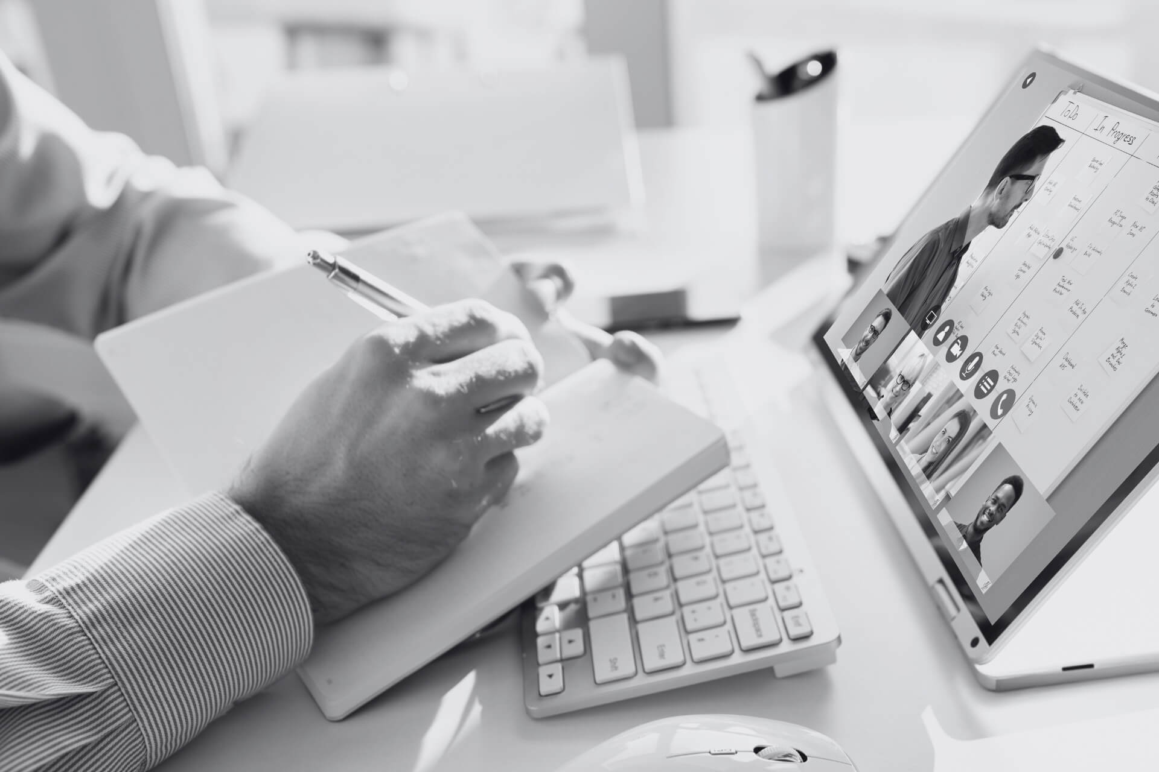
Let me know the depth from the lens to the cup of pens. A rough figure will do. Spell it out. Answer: Eighty-three centimetres
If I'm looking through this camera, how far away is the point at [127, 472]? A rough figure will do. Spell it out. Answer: Seventy centimetres
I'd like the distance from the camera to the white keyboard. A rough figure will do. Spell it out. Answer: Fifty-five centimetres
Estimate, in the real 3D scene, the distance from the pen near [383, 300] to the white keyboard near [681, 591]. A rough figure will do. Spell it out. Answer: Eighteen centimetres
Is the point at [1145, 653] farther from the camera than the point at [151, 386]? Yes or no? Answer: No
